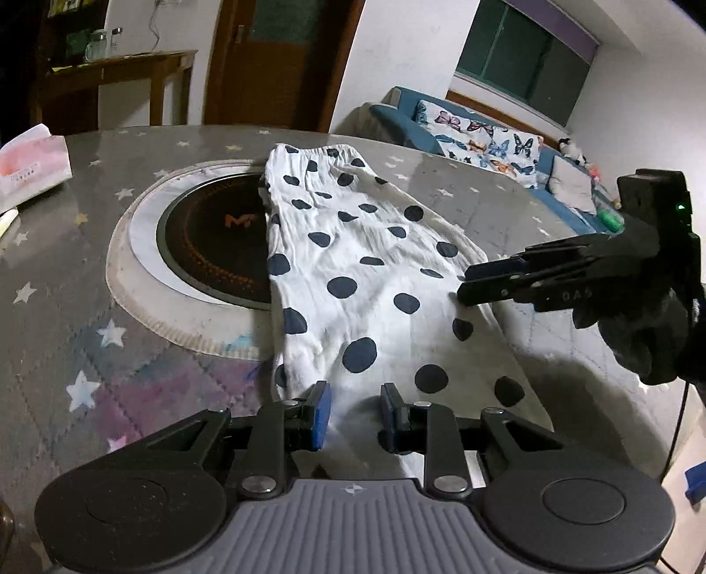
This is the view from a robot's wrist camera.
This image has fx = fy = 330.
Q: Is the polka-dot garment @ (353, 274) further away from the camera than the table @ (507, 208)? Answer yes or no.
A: no
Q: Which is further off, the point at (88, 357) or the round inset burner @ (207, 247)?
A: the round inset burner @ (207, 247)
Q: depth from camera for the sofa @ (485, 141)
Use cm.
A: about 198.7cm
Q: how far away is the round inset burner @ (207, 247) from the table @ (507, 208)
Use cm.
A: about 49.3cm
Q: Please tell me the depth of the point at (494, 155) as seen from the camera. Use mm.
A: about 2048mm
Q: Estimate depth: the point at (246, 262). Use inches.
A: about 9.7in
